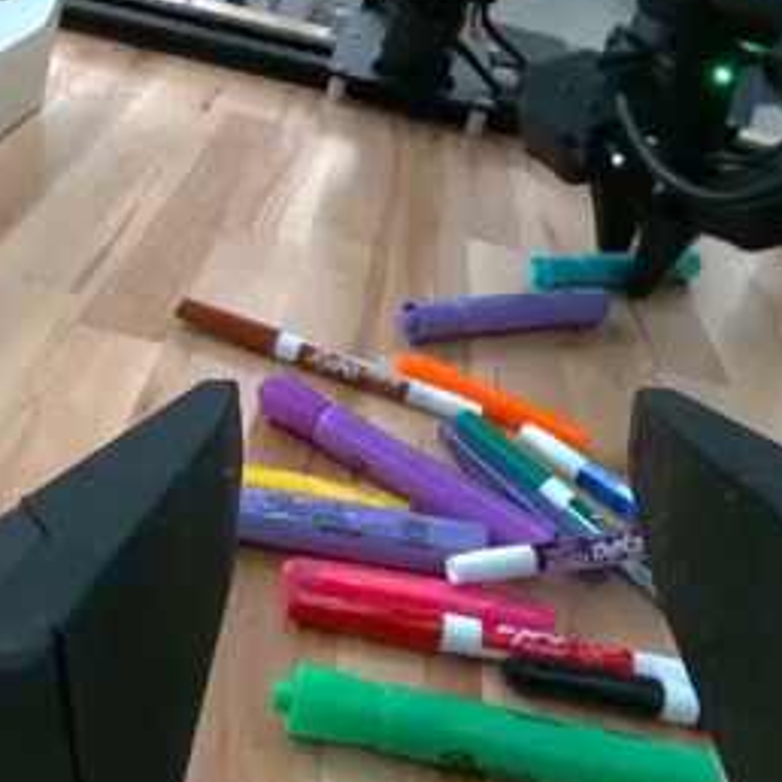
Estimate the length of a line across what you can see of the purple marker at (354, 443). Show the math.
True span: about 11.4 cm
Edge pixels: (258, 389), (527, 541)
Span in pixels = sqrt((527 - 258)^2 + (541 - 389)^2) = 309 px
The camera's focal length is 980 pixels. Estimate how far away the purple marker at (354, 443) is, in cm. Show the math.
Depth = focal length * true span / span in pixels = 980 * 11.4 / 309 = 36.2 cm
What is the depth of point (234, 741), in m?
0.256
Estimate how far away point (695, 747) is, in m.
0.283
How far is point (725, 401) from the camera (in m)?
0.468
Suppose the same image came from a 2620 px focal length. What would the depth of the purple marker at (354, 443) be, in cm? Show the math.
Depth = focal length * true span / span in pixels = 2620 * 11.4 / 309 = 96.7 cm
